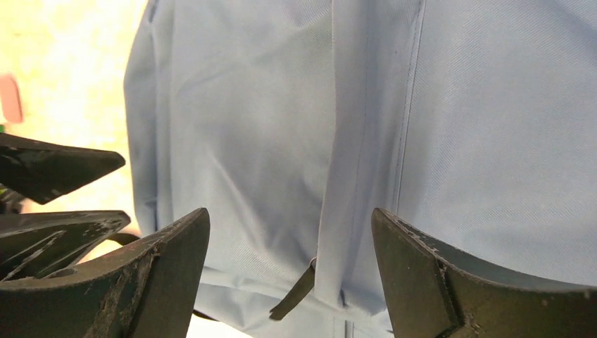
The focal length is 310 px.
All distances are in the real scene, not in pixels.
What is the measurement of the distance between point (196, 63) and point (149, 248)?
17.9 cm

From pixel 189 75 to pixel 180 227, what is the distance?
16.1cm

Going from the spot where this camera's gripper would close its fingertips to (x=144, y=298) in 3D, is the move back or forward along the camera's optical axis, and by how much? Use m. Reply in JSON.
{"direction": "back", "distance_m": 0.066}

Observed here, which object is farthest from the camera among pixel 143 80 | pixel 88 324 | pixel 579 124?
pixel 143 80

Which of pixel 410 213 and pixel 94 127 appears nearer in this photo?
pixel 410 213

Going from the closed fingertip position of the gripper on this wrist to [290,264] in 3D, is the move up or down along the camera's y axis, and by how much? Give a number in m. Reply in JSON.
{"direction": "down", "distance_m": 0.041}

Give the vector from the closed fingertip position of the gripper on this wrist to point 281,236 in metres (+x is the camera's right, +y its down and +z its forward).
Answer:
(-0.007, 0.024, 0.057)

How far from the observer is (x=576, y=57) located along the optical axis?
0.531 feet

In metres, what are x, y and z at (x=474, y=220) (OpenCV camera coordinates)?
(0.110, 0.031, 0.189)

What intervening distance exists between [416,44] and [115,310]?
18.7cm

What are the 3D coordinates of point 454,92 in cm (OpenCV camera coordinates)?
(9.2, -4.6, 17.8)

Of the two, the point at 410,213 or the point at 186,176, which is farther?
the point at 186,176

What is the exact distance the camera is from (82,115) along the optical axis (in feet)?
1.288

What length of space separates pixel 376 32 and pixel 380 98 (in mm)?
37

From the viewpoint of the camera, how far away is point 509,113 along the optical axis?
0.173 metres

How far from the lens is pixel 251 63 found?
212 millimetres

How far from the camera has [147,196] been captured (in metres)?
0.281

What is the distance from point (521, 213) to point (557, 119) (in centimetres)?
5.7

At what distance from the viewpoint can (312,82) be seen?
20.0 centimetres

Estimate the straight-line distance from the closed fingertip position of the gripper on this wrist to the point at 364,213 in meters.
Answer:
0.068

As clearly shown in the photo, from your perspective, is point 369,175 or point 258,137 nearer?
point 369,175

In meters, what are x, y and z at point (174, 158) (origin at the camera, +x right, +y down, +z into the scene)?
(-0.101, -0.010, 0.246)

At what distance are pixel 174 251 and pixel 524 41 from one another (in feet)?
0.672

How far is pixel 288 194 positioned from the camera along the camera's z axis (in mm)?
215

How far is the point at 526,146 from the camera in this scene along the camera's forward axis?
6.81 inches

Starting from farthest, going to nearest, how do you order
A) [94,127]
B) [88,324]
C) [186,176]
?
[94,127] > [186,176] > [88,324]

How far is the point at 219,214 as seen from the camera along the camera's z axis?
22.7cm
